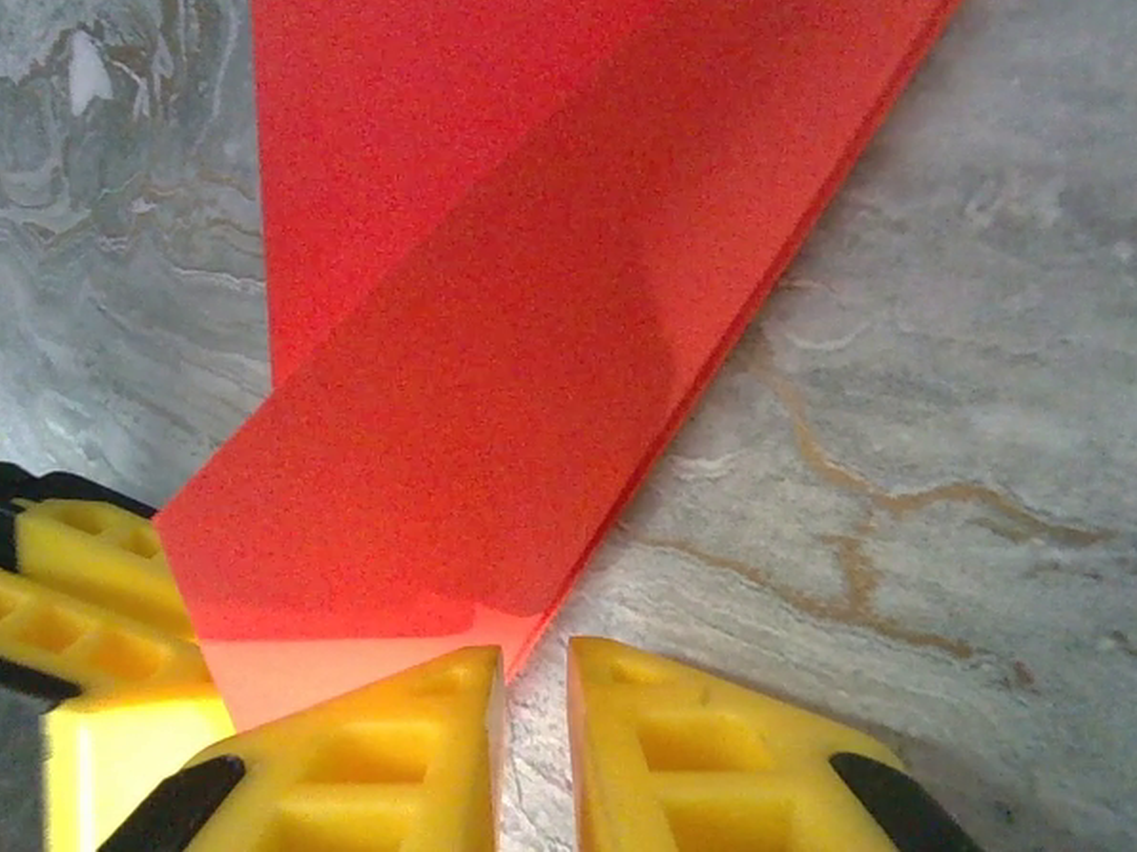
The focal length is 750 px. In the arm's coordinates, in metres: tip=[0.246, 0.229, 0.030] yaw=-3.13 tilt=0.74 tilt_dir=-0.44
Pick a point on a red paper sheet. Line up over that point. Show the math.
Red paper sheet: pixel (414, 500)
Where the gripper would land: (605, 633)
Gap right in the image ≈ -0.028 m
Gap up in the image ≈ 0.017 m
Image right, in the arm's axes = (cos(yaw), sin(yaw)) = (cos(-3.13), sin(-3.13)) = (-1.000, -0.012)
Image up, in the arm's axes = (-sin(yaw), cos(yaw)) = (0.012, -1.000)
Move = gap right * image right + gap up * image up = -0.028 * (-1.000, -0.012) + 0.017 * (0.012, -1.000) = (0.028, -0.017) m
New position = tip + move = (0.246, 0.229) + (0.028, -0.017) = (0.274, 0.212) m
Length of the move = sqrt(0.028^2 + (-0.017)^2) = 0.033 m
Lined up before the move (within 0.02 m)? 0.033 >= 0.02, so no
